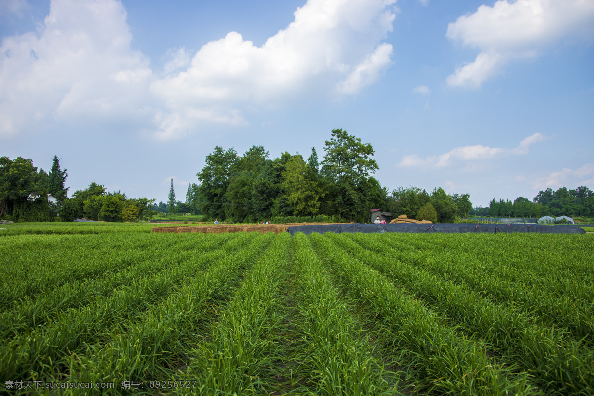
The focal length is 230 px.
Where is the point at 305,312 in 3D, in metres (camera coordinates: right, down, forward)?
(0.14, 1.81, 3.68)

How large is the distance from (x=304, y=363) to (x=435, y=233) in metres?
17.7

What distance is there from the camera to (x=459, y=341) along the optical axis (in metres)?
2.89

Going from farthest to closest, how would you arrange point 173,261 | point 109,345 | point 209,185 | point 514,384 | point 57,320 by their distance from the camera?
point 209,185 → point 173,261 → point 57,320 → point 109,345 → point 514,384

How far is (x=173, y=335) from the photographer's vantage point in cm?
292

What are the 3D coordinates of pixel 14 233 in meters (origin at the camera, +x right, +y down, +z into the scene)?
(-20.83, 2.65, 17.14)

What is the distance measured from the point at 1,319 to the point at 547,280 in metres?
8.99

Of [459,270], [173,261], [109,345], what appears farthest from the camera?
[173,261]

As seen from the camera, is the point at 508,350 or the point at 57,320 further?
the point at 57,320

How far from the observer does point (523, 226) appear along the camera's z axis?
21547 millimetres

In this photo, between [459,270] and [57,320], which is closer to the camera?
[57,320]

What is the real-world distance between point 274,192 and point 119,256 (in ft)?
106

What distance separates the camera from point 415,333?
289 centimetres

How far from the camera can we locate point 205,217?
52594mm

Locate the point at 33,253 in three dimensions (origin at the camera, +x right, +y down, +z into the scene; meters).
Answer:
(-8.91, 1.87, 7.86)

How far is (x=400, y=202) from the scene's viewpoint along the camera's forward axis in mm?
56562

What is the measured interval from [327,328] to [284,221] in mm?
32351

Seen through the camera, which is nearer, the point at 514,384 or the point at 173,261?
the point at 514,384

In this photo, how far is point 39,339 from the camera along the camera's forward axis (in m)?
2.50

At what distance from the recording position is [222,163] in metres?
58.4

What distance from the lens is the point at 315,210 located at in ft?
118

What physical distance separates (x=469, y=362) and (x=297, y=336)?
2181 millimetres

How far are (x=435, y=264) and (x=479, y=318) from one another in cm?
370
